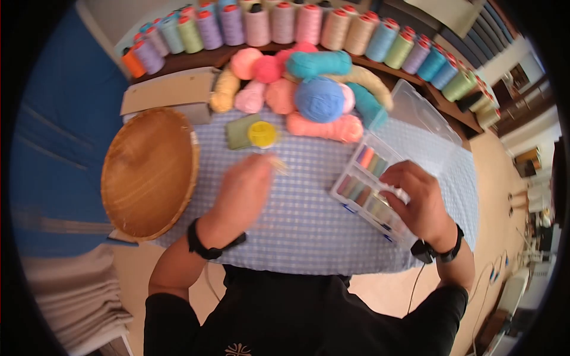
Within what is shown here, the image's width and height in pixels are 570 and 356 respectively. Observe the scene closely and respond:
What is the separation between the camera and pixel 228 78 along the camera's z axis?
14.16 inches

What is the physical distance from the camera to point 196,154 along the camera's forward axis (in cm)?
30.6

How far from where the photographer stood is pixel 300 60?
0.267m

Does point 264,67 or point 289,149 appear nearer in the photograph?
point 264,67

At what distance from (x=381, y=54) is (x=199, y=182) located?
1.694 ft

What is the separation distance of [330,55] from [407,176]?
10.43 inches

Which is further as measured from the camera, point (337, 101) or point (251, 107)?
point (251, 107)

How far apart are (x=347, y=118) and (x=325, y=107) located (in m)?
0.086

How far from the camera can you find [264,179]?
25.7 centimetres

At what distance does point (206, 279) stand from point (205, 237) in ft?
0.716

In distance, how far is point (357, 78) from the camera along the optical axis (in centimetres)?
34.4

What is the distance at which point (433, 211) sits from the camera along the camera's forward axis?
178 mm

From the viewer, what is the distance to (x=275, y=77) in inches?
13.12

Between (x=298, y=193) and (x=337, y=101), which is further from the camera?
(x=298, y=193)

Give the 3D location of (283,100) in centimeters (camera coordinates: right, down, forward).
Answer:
(-0.9, -16.7, 34.3)

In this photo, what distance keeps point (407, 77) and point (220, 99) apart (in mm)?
475

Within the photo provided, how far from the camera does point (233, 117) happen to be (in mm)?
400

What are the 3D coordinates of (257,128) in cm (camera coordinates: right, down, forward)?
(-6.6, -11.7, 37.9)

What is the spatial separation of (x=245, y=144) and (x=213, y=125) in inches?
4.12

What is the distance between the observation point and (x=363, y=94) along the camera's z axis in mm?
372

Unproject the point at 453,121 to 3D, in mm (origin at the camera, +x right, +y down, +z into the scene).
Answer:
(527, -195, 371)
